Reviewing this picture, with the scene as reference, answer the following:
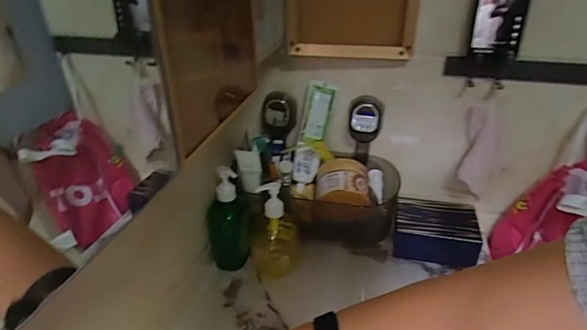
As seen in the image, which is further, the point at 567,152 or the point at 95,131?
the point at 95,131

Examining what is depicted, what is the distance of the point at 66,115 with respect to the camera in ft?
2.992

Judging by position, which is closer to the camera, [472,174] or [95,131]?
[472,174]

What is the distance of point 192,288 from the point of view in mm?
753

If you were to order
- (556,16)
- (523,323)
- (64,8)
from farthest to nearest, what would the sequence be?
(64,8), (556,16), (523,323)

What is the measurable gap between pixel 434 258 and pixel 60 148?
2.548 feet

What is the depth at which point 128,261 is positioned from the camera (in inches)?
28.40

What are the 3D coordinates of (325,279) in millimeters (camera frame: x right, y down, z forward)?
(57, 203, 702)

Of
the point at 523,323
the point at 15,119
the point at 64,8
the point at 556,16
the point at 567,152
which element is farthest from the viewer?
the point at 15,119

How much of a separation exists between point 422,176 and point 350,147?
0.523 feet

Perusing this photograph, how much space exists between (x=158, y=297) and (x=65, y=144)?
1.241 feet

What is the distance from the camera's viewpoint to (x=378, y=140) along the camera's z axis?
77.6cm

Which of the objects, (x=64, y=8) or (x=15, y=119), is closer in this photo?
(x=64, y=8)

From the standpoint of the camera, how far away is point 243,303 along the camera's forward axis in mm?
657

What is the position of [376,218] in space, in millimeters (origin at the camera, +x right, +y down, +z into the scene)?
(157, 102, 750)

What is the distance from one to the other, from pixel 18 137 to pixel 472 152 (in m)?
0.960

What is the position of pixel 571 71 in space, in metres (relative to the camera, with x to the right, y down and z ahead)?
(0.465, -0.156, 0.656)

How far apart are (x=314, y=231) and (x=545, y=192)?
42.4 cm

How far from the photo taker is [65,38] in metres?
0.834

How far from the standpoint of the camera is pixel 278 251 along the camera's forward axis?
703 millimetres

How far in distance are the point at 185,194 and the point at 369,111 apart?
1.185 ft

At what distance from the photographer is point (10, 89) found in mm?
867

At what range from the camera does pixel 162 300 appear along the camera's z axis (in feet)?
2.427
